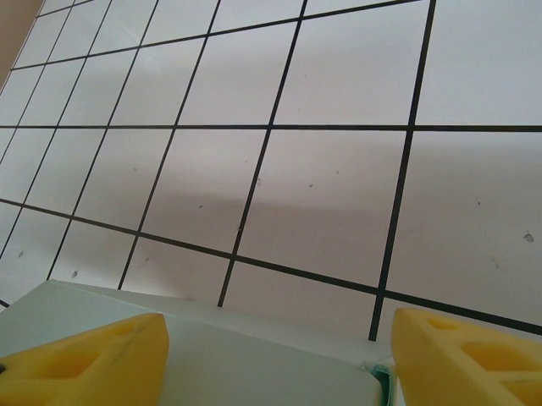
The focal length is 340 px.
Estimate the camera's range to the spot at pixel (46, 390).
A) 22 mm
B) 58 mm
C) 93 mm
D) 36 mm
B
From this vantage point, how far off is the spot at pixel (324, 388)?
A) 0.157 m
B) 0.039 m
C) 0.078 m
C
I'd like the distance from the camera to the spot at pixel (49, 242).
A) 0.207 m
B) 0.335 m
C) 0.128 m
B
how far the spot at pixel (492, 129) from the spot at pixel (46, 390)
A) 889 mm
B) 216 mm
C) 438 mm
B
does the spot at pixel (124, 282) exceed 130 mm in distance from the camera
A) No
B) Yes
B
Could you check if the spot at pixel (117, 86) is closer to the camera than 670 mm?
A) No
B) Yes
B
